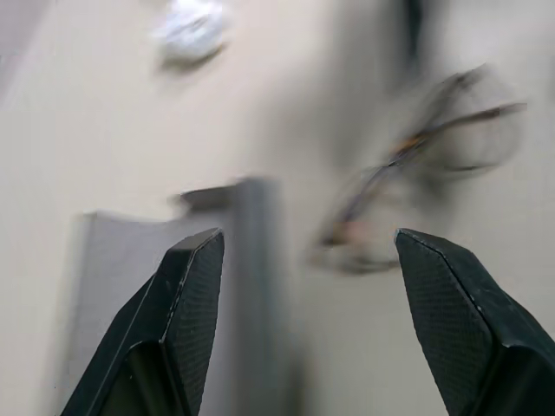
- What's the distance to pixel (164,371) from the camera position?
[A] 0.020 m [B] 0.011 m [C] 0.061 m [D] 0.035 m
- C
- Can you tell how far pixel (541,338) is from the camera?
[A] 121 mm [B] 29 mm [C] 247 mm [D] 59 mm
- D
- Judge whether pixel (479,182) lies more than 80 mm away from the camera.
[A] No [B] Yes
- B
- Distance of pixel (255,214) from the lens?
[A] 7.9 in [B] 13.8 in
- A
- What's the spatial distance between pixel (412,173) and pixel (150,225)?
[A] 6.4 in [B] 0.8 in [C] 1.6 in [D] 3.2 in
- A
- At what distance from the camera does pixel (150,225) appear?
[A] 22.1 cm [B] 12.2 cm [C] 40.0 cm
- A
